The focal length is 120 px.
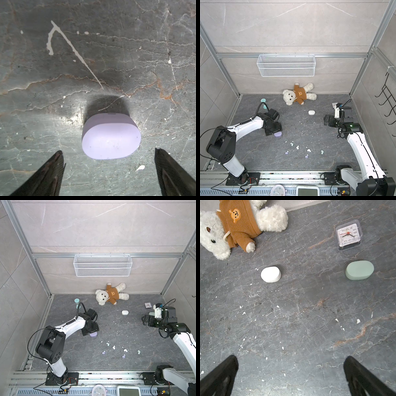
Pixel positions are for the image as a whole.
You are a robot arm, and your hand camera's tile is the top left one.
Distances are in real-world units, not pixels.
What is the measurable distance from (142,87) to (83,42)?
0.242 feet

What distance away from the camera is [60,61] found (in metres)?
0.109

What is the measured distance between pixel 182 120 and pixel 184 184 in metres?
0.111

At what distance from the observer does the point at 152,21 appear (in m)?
0.101

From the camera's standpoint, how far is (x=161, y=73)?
0.397 ft

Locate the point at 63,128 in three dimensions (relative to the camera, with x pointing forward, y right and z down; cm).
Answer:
(13.5, -3.6, 3.0)

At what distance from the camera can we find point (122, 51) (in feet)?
0.359

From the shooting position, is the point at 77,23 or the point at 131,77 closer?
the point at 77,23

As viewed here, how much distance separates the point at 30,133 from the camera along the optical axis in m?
0.133

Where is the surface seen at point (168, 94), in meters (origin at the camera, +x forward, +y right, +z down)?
(0.131, 0.084, -0.003)

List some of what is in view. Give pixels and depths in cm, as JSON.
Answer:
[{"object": "shut lilac charging case", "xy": [110, 136], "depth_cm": 11.3}]

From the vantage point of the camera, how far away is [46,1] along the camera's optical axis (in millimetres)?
92

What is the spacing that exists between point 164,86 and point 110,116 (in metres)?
0.071

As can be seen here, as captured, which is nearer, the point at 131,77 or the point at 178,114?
the point at 131,77

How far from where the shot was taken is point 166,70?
0.394ft

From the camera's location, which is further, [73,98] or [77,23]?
[73,98]

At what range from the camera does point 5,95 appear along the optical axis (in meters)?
0.117

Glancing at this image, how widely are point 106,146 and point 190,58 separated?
0.127m
